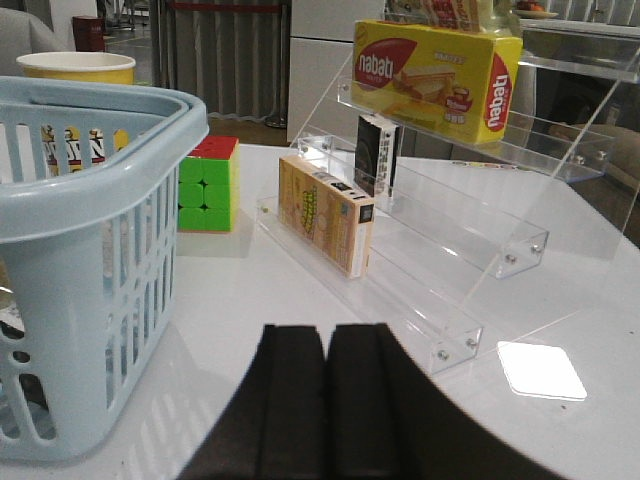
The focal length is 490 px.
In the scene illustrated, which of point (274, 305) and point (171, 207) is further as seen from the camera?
point (274, 305)

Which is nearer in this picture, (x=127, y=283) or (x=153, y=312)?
(x=127, y=283)

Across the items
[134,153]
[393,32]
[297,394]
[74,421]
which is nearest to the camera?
[297,394]

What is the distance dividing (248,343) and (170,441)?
4.14 inches

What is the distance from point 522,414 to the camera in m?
0.352

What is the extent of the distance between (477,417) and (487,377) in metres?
0.046

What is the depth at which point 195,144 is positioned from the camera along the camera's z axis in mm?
321

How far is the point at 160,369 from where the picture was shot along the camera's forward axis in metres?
0.370

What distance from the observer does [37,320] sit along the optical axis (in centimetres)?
23.2

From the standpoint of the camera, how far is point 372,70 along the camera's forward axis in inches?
21.11

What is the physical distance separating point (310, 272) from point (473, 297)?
0.538ft

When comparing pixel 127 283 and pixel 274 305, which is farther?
pixel 274 305

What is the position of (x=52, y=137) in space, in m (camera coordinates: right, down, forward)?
(-0.206, -0.071, 0.388)

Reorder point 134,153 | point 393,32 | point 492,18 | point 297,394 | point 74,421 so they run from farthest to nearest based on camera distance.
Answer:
point 393,32 → point 492,18 → point 74,421 → point 134,153 → point 297,394

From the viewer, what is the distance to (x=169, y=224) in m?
0.354

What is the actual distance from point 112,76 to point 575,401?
522 millimetres

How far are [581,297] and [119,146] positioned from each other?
0.458 metres

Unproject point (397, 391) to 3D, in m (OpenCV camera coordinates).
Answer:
(0.014, 0.028, 0.084)

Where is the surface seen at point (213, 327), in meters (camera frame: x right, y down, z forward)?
(-0.088, 0.084, 0.420)

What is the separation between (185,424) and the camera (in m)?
0.327

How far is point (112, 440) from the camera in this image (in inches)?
12.28

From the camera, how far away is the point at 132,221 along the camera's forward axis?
0.907 ft

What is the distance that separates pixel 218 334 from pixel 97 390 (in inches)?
5.51
